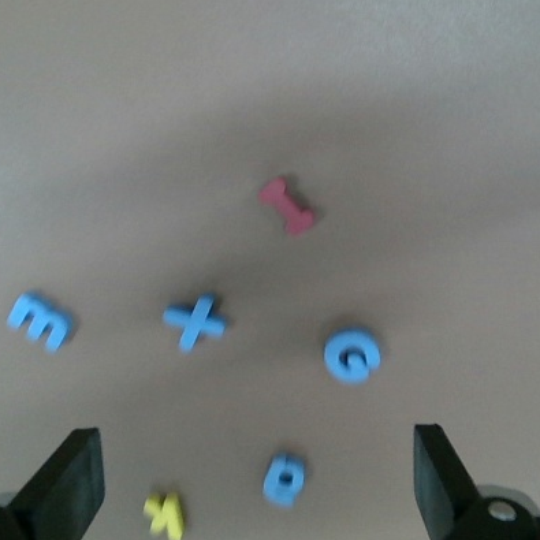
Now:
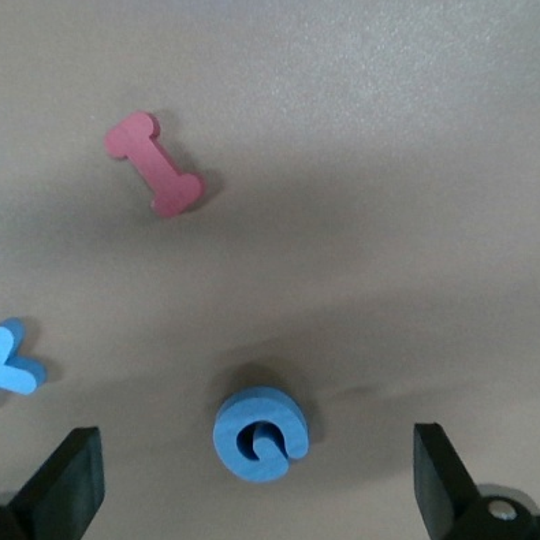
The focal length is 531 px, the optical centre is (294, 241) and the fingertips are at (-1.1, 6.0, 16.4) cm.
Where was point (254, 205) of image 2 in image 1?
[343, 224]
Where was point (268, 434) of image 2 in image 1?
[356, 355]
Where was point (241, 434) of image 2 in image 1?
[340, 355]
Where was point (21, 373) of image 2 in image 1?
[215, 323]
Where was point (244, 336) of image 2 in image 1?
[339, 299]
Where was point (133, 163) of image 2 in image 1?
[274, 205]
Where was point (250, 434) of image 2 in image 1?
[346, 354]
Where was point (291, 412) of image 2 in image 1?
[370, 341]
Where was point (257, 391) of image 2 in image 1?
[349, 330]
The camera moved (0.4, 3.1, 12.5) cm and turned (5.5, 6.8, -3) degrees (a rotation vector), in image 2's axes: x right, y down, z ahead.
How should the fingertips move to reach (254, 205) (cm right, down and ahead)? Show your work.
Match in image 1: (343, 224)
Lens distortion: small
Corrected for the turn = (343, 224) rotated by (-5.5, -6.8, 3) degrees = (279, 276)
Parallax in y = 276 - 205 = 71 px
Pixels from centre = 276 - 241 = 35 px
Depth = (focal length * move down - pixels from centre * move ahead) / parallax = (531 * 3.1 - 35 * 12.5) / 71 = (1646.1 - 437.5) / 71 = 1208.6 / 71 = 17.0 cm
Right of the camera = (x - centre x) * depth / focal length = (254 - 294) * 17.0 / 531 = -1.3 cm
Down from the camera = (y - centre y) * depth / focal length = (205 - 241) * 17.0 / 531 = -1.2 cm
Offset = (right, down, depth) - fingertips = (-1.3, -1.2, 17.0) - (-1.1, 6.0, 16.4) = (-0.2, -7.2, 0.6) cm
If I closed now, would that point be between the fingertips? no
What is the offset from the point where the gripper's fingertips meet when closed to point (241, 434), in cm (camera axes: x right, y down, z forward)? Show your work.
Match in image 1: (340, 355)
Lens distortion: small
Corrected for the turn = (340, 355) rotated by (-5.5, -6.8, 3) degrees = (270, 410)
Parallax in x = 270 - 241 = 29 px
Pixels from centre = 270 - 294 = -24 px
Depth = (focal length * move right - pixels from centre * move ahead) / parallax = (531 * 0.4 - (-24) * 12.5) / 29 = (212.4 - (-300)) / 29 = 512.4 / 29 = 17.7 cm
Right of the camera = (x - centre x) * depth / focal length = (241 - 294) * 17.7 / 531 = -1.8 cm
Down from the camera = (y - centre y) * depth / focal length = (434 - 241) * 17.7 / 531 = 6.4 cm
Offset = (right, down, depth) - fingertips = (-1.8, 6.4, 17.7) - (-1.1, 6.0, 16.4) = (-0.7, 0.4, 1.3) cm
If I closed now, would that point be between the fingertips? maybe
